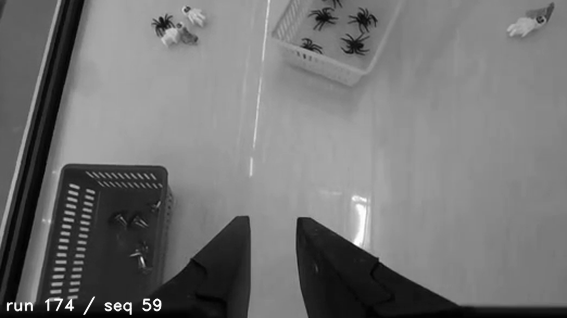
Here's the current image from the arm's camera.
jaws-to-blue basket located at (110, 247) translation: Left by 15.4 centimetres; down by 15.3 centimetres; forward by 23.2 centimetres
